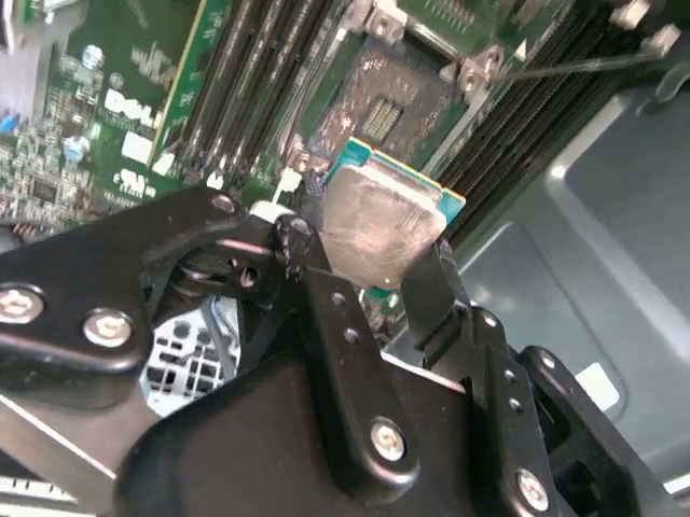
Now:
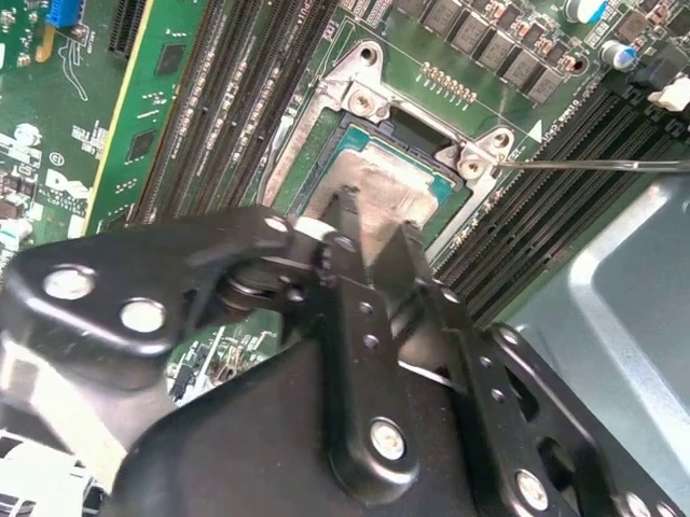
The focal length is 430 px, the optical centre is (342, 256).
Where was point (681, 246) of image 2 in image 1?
[634, 142]
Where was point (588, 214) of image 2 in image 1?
[562, 123]
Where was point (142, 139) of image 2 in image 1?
[204, 57]
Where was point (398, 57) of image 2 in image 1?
out of view
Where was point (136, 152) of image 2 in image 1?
[198, 68]
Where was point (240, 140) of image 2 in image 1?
[278, 61]
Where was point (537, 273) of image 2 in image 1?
[520, 176]
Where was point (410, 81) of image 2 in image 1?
[420, 7]
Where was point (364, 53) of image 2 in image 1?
out of view
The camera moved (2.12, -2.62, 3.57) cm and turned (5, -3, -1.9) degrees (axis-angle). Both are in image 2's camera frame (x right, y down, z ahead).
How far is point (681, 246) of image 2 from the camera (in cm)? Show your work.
In image 1: (634, 142)
Lens distortion: small
Corrected for the turn = (634, 142) rotated by (-5, 3, 1.9) degrees = (665, 188)
Disparity in y = 188 - 246 = -58 px
Pixels from centre = 188 - 256 = -68 px
Depth = (focal length × move down - pixels from centre × move ahead) / disparity = (430 × (-2.62) - (-68) × 3.57) / (-58) = (-1126.6 - (-242.76)) / (-58) = -883.84 / (-58) = 15.2 cm
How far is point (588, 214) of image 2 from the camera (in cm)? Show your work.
In image 1: (562, 123)
Lens distortion: small
Corrected for the turn = (562, 123) rotated by (-5, 3, 1.9) degrees = (590, 168)
Disparity in y = 168 - 214 = -46 px
Pixels from centre = 168 - 256 = -88 px
Depth = (focal length × move down - pixels from centre × move ahead) / disparity = (430 × (-2.62) - (-88) × 3.57) / (-46) = (-1126.6 - (-314.16)) / (-46) = -812.44 / (-46) = 17.7 cm
